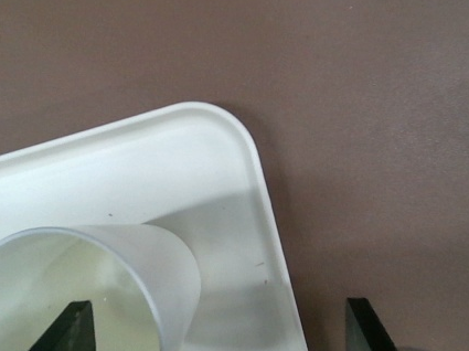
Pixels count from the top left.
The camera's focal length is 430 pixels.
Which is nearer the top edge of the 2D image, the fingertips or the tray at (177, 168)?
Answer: the tray at (177, 168)
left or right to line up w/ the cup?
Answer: left
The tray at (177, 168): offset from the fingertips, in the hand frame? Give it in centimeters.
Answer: left: 2 centimetres, then up: 4 centimetres, then forward: 6 centimetres
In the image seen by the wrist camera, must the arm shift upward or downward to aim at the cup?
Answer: up
